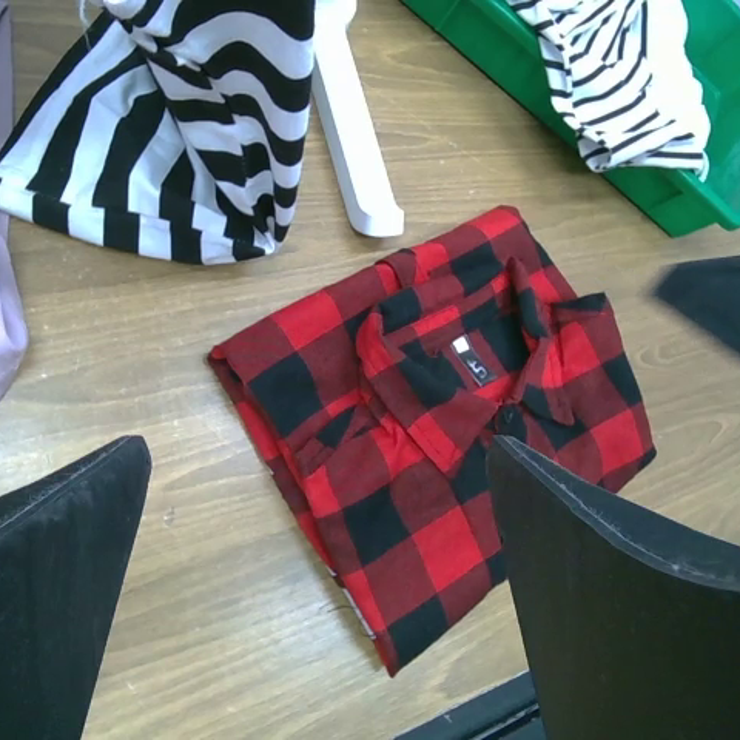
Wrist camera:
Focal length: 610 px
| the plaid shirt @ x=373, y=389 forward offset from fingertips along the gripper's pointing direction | 15.3 centimetres |
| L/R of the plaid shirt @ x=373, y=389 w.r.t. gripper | Right |
